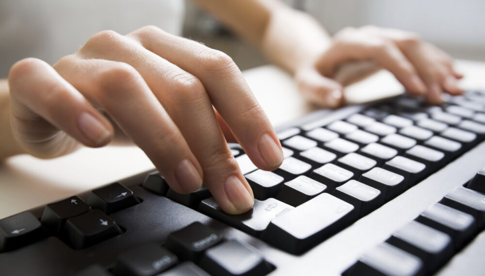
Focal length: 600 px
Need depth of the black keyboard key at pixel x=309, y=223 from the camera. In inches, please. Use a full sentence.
In this image, the depth of the black keyboard key at pixel x=309, y=223 is roughly 6.6 in.
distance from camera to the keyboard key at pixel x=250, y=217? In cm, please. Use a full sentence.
The distance between the lens and the keyboard key at pixel x=250, y=217 is 17.4 cm.
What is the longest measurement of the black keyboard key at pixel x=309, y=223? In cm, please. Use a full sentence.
The actual length of the black keyboard key at pixel x=309, y=223 is close to 2.6 cm.
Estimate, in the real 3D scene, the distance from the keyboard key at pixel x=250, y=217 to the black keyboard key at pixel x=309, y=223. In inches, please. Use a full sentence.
The distance from the keyboard key at pixel x=250, y=217 to the black keyboard key at pixel x=309, y=223 is 0.7 in.
